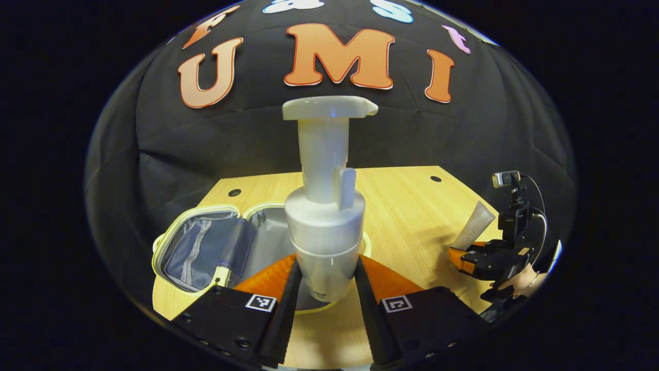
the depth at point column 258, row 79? Close to 396 mm.
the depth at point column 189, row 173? Close to 569 mm.
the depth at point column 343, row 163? Close to 77 mm.
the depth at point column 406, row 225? Close to 429 mm.
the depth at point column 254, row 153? Close to 609 mm.
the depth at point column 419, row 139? Close to 653 mm.
